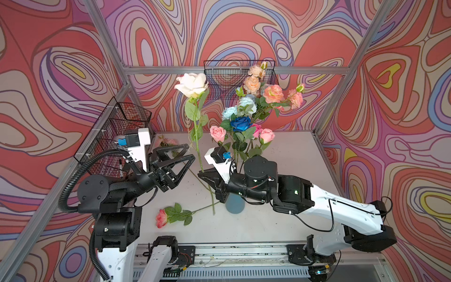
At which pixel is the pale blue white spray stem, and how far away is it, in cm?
(245, 105), 63.6 cm
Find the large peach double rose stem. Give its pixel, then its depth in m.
(273, 97), 0.671 m
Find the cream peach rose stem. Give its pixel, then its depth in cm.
(252, 83), 72.3 cm
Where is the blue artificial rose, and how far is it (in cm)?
(243, 128), 58.8 cm
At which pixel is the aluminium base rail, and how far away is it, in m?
(215, 263), 0.733 m
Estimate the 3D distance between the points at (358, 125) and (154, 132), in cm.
126.2
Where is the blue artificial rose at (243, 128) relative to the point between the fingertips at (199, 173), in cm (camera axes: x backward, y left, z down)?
-8.2, -13.8, -14.1
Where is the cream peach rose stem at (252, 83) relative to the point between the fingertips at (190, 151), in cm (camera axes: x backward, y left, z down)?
-29.0, -19.8, -28.0
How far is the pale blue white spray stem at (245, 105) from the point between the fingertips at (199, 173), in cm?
30.5
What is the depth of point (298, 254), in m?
0.744
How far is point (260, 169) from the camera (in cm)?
36.0
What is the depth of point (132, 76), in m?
0.946
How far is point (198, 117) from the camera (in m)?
0.438
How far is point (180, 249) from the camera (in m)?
0.749
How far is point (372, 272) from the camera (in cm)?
72.4
